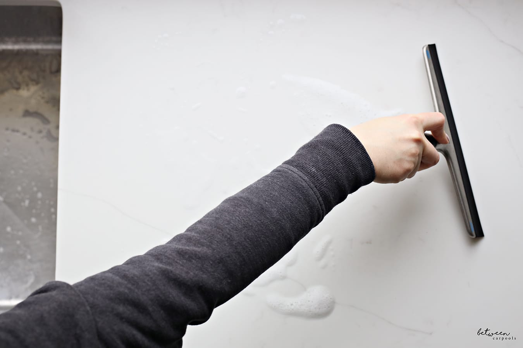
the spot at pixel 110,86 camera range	85.8 centimeters
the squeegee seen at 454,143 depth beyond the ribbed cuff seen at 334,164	13.1 centimeters
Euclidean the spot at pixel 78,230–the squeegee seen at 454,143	52.9 centimeters
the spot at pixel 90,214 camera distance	81.2 centimeters
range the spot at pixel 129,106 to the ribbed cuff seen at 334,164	34.0 centimeters
